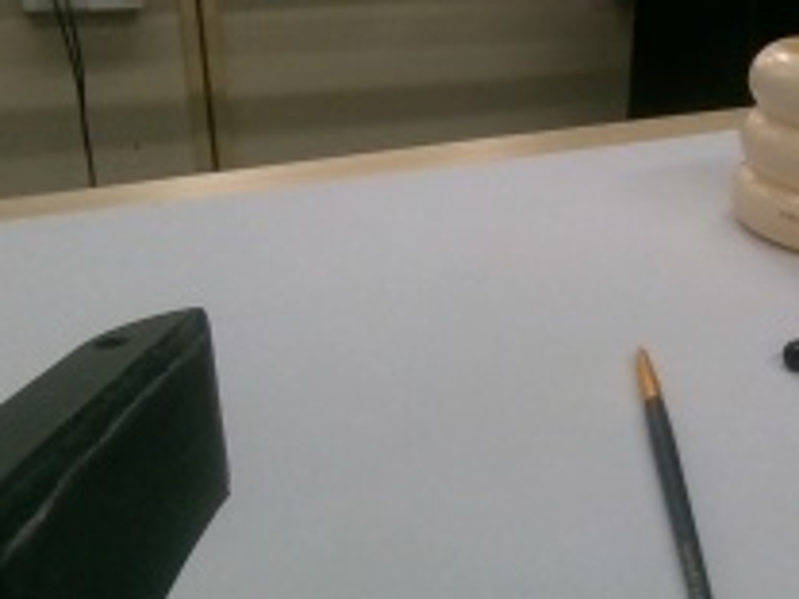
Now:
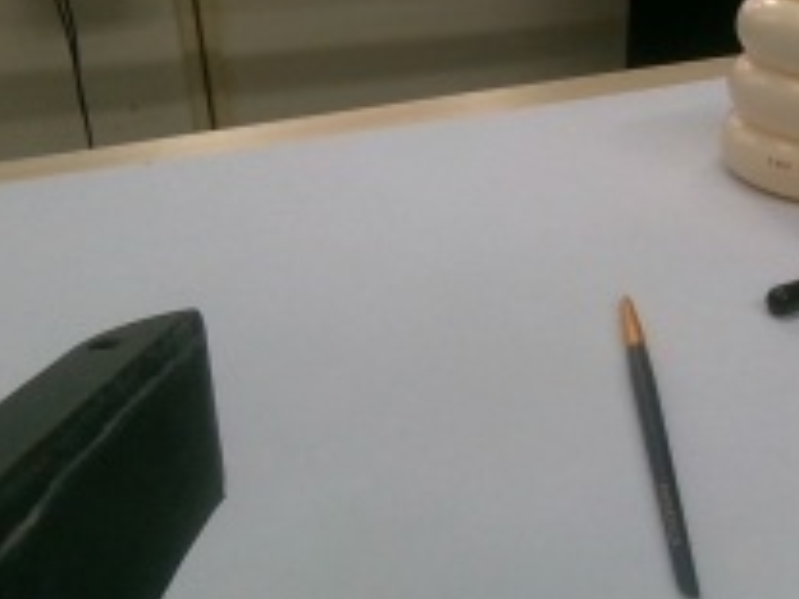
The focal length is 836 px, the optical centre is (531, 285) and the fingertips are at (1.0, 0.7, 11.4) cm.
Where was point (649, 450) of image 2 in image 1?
[669, 506]
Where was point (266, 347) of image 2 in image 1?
[274, 388]
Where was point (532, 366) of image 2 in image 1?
[546, 417]
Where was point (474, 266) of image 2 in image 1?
[485, 313]
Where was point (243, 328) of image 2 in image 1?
[251, 365]
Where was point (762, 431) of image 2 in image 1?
[783, 490]
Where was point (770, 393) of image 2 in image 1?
[790, 450]
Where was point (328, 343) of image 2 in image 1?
[337, 385]
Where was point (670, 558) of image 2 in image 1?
out of view
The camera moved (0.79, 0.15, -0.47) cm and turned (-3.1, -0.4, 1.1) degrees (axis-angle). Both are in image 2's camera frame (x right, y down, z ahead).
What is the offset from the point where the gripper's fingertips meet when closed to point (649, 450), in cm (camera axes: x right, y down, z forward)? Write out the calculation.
In image 1: (669, 506)
Lens distortion: small
With the camera's turn undone = (669, 506) rotated by (3.1, 0.4, -1.1) degrees = (677, 456)
Parallax in x = 677 - 649 = 28 px
Pixels from centre = 677 - 531 = 146 px
Depth = (focal length · move right - pixels from centre · move ahead) / parallax = (836 · 0.79 - 146 · (-0.47)) / 28 = (660.44 - (-68.62)) / 28 = 729.06 / 28 = 26.0 cm
Right of the camera = (x - centre x) · depth / focal length = (649 - 531) · 26.0 / 836 = 3.7 cm
Down from the camera = (y - centre y) · depth / focal length = (450 - 285) · 26.0 / 836 = 5.1 cm
From the fingertips = (right, down, depth) - fingertips = (3.7, 5.1, 26.0) - (1.0, 0.7, 11.4) = (2.7, 4.4, 14.6) cm
Between the fingers? no
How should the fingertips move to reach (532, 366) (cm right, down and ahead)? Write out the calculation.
In image 1: (546, 417)
Lens distortion: small
With the camera's turn undone = (546, 417) rotated by (3.1, 0.4, -1.1) degrees = (554, 371)
Parallax in x = 554 - 532 = 22 px
Pixels from centre = 554 - 531 = 23 px
Depth = (focal length · move right - pixels from centre · move ahead) / parallax = (836 · 0.79 - 23 · (-0.47)) / 22 = (660.44 - (-10.81)) / 22 = 671.25 / 22 = 30.5 cm
Right of the camera = (x - centre x) · depth / focal length = (532 - 531) · 30.5 / 836 = 0.0 cm
Down from the camera = (y - centre y) · depth / focal length = (366 - 285) · 30.5 / 836 = 3.0 cm
From the fingertips = (right, down, depth) - fingertips = (0.0, 3.0, 30.5) - (1.0, 0.7, 11.4) = (-1.0, 2.3, 19.1) cm
Between the fingers? no
